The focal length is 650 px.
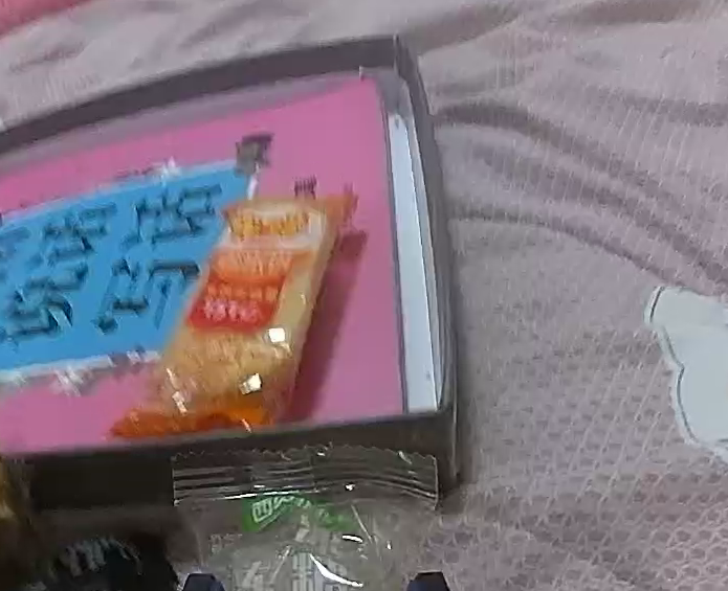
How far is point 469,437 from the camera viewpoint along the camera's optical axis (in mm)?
161

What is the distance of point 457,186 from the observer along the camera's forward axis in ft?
0.799

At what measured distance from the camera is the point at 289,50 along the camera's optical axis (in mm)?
304

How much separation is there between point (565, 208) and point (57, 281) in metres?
0.200

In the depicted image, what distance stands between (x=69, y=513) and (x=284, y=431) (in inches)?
3.10

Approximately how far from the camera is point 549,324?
18.5 centimetres

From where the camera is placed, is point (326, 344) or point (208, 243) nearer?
point (326, 344)

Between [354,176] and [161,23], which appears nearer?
[354,176]

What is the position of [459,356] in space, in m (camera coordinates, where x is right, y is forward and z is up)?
(0.028, 0.185, -0.017)

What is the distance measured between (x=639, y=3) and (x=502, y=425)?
0.978ft

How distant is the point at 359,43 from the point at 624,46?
0.130 m

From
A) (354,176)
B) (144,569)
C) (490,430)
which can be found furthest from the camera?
(354,176)

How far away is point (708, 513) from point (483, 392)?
2.70 inches

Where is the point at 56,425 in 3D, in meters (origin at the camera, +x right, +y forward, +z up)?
(-0.100, 0.188, -0.039)

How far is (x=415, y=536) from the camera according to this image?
0.137 meters

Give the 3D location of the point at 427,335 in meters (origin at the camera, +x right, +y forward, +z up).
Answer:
(0.019, 0.188, -0.011)

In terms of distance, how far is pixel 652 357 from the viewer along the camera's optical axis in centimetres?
17.1

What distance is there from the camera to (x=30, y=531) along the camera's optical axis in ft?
0.449

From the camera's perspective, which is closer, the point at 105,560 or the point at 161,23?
the point at 105,560

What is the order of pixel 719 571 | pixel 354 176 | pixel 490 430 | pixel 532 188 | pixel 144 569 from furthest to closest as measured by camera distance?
pixel 354 176 → pixel 532 188 → pixel 490 430 → pixel 144 569 → pixel 719 571

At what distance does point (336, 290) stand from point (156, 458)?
0.087 metres

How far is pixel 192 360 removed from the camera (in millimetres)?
166

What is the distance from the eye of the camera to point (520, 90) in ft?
0.861
